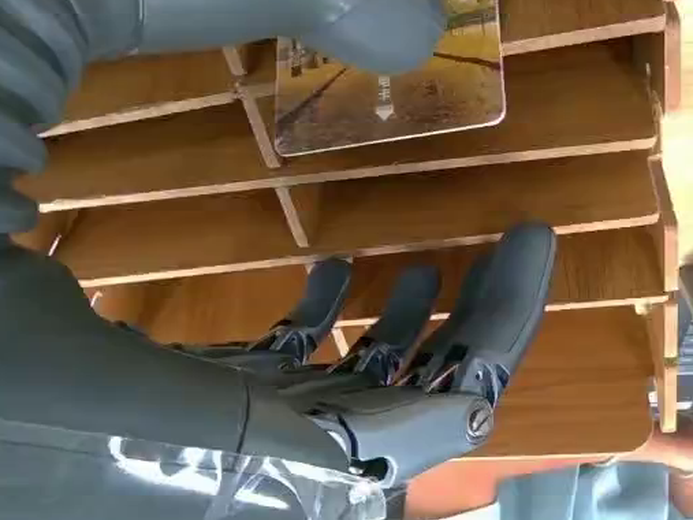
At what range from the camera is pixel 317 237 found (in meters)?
0.188

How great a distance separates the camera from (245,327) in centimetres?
24.4

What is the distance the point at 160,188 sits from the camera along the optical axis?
0.182m

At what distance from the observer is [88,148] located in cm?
20.2

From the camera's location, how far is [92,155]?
0.199 metres

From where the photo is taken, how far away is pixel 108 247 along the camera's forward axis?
0.712 ft

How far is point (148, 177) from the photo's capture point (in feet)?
0.610
